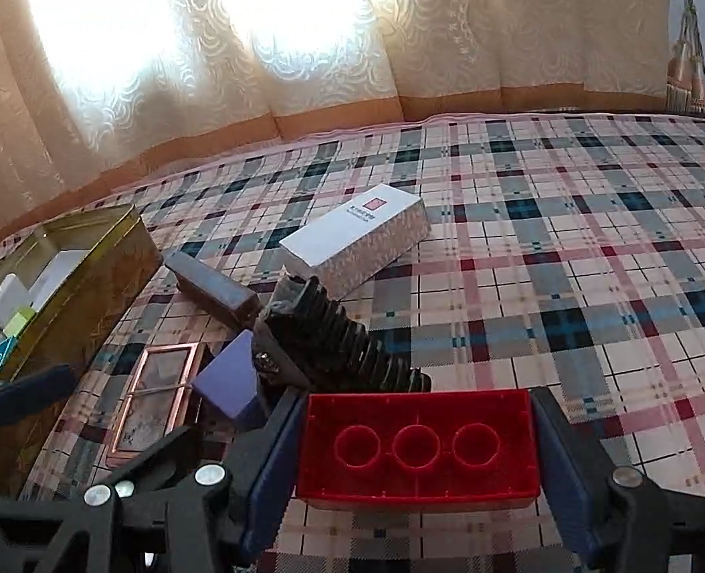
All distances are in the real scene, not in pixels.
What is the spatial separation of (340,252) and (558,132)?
0.26m

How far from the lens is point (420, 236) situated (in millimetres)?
238

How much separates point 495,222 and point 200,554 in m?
0.24

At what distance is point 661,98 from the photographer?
34.3 cm

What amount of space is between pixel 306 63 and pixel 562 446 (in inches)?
16.47

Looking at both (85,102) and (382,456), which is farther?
(85,102)

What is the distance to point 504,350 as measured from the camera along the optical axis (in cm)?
17.1

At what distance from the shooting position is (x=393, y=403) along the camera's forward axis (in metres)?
0.11

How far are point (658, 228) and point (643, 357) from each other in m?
0.11

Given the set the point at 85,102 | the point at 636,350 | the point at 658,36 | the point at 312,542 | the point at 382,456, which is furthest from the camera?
the point at 85,102

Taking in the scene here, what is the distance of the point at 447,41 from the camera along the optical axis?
35.3cm

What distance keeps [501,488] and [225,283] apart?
0.574 feet

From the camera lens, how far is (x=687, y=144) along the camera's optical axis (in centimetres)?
27.4

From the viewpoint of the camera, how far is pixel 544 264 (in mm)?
205

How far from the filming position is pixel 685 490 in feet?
0.32

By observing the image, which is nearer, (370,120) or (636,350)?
(636,350)

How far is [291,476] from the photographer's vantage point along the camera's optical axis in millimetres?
97

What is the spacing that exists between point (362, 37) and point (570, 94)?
231mm

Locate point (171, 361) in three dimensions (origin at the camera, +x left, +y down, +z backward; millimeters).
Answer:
(94, 37, -195)

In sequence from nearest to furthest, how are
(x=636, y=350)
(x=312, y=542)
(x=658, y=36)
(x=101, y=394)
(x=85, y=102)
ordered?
(x=312, y=542), (x=636, y=350), (x=101, y=394), (x=658, y=36), (x=85, y=102)

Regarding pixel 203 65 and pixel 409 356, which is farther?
pixel 203 65

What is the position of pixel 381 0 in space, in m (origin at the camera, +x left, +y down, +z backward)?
(-0.017, -0.282, -0.335)

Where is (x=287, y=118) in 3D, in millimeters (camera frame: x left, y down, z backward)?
(78, -188, -436)
